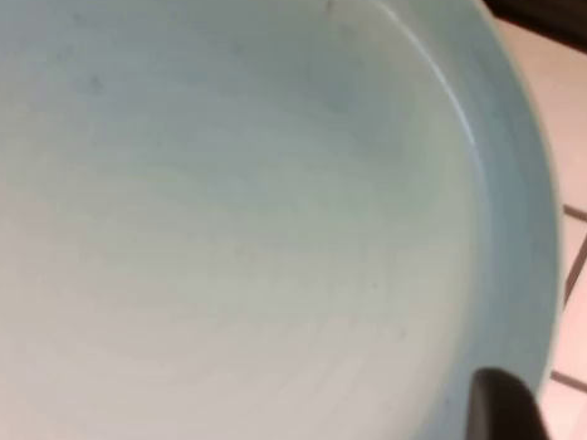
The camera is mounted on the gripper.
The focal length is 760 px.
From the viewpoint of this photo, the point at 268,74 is 21.5 centimetres away.
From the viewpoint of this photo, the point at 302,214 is 21.9 centimetres away.
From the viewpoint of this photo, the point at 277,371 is 22.2 centimetres away.
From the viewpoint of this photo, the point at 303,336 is 22.1 centimetres away.
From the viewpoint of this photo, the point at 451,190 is 21.6 centimetres away.
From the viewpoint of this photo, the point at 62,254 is 22.1 centimetres away.
